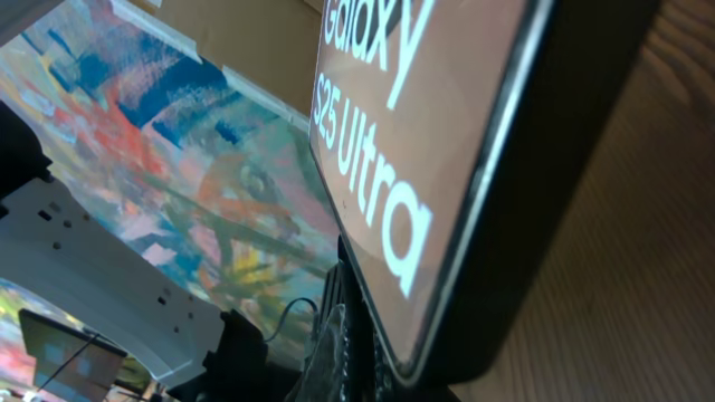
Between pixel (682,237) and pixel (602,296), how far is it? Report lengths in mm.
52
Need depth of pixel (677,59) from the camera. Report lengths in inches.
10.0
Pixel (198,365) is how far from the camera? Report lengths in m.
0.310
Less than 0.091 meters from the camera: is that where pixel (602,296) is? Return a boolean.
False
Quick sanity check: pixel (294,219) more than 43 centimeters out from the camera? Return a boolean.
True
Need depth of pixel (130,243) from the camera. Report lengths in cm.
122.3
